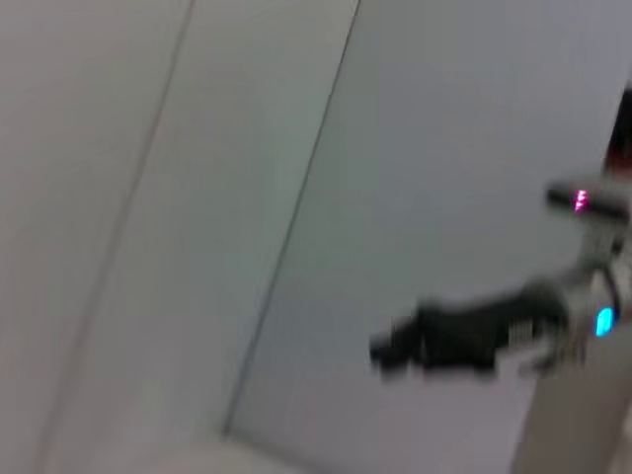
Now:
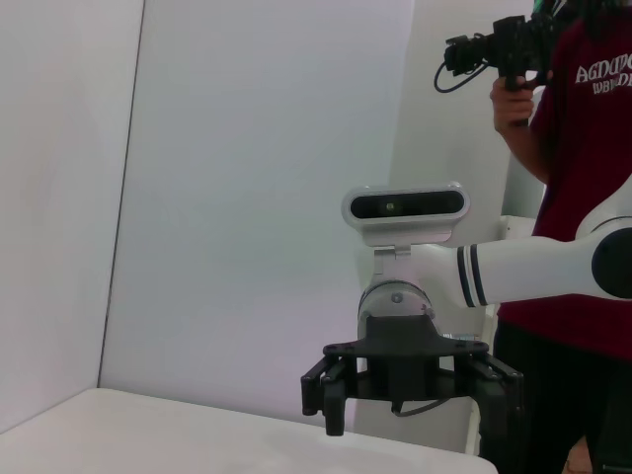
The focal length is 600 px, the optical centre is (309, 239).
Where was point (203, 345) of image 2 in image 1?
[338, 436]
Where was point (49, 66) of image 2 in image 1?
[251, 134]
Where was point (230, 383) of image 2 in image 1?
out of view
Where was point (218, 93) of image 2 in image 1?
[398, 177]
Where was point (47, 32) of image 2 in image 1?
[256, 101]
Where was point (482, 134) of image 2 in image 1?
out of view
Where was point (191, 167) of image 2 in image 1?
[356, 247]
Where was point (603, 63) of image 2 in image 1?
out of view
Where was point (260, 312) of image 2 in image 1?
[404, 414]
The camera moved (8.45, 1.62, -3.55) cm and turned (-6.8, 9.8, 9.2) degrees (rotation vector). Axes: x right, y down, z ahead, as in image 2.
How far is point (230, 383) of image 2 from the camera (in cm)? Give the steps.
In image 1: out of view, so can't triangulate
Depth ≈ 86.8 cm
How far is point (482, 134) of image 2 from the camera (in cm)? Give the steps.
In image 1: out of view, so can't triangulate
Depth ≈ 168.5 cm
